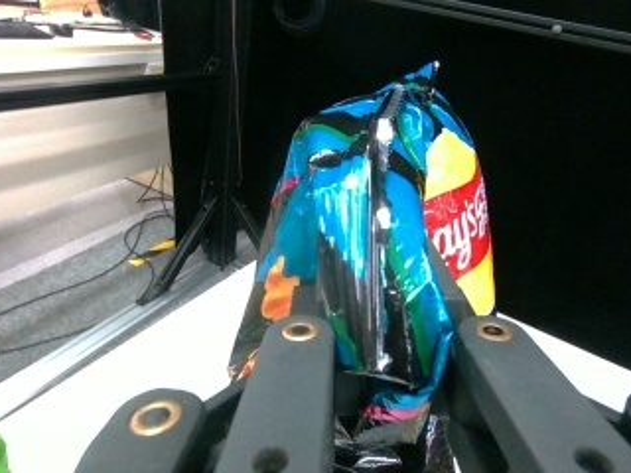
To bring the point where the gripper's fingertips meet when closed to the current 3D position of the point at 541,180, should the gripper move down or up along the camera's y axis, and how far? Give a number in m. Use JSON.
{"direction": "up", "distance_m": 0.159}

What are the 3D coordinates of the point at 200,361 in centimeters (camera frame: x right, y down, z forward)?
(-11.9, 13.0, 44.9)

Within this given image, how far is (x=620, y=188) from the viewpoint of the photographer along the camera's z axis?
1042 mm

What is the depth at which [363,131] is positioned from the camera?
0.095m

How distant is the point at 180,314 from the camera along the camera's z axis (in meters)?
0.514

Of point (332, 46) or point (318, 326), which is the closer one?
point (318, 326)

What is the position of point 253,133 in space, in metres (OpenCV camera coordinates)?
(-0.217, -0.366, 1.521)

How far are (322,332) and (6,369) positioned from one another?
4.674 feet

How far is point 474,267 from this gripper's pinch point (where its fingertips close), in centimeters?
3.3

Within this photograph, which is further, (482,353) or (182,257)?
(182,257)

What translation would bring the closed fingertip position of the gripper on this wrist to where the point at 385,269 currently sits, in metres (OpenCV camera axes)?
(0.000, -0.001, -0.031)

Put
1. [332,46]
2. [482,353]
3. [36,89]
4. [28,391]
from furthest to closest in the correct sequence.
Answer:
1. [332,46]
2. [28,391]
3. [36,89]
4. [482,353]

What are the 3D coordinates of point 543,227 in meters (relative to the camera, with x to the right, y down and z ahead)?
(0.639, -0.025, 1.172)

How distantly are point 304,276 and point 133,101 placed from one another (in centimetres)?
174.1

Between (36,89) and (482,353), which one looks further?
(36,89)

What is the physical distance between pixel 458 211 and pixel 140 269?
166.5 cm

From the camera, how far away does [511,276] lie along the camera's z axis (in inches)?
50.29

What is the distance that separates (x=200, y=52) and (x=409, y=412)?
4.512ft

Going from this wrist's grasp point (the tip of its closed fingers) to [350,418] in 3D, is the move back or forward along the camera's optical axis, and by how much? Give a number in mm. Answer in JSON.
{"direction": "back", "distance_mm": 31}

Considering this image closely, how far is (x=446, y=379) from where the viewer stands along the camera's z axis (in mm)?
79

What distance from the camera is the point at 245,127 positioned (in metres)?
1.489

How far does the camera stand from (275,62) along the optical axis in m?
1.430

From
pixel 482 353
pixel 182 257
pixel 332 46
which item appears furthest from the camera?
pixel 182 257

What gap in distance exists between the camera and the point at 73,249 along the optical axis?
165.9cm

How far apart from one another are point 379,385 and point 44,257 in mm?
1812

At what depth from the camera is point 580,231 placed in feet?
3.697

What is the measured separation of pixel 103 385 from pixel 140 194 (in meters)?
1.797
